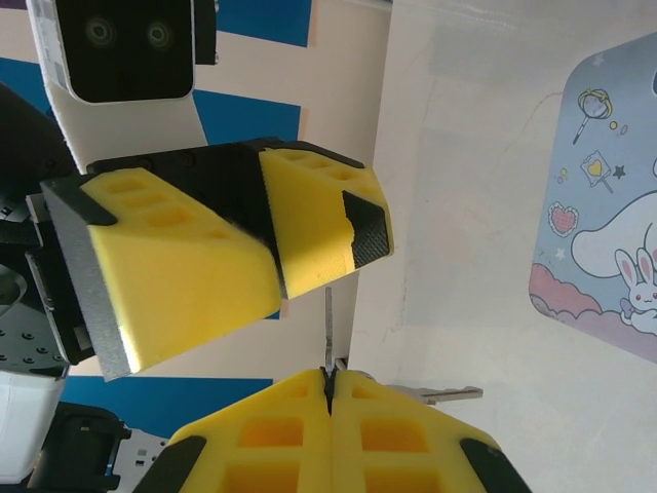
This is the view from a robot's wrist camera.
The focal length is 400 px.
The surface at (594, 80) has a depth from the camera of 18.7 centimetres.
Taking depth into account, the surface at (302, 407) and the surface at (592, 136) are 18.8 centimetres apart.
The surface at (592, 136) sits 18.5 centimetres from the camera.
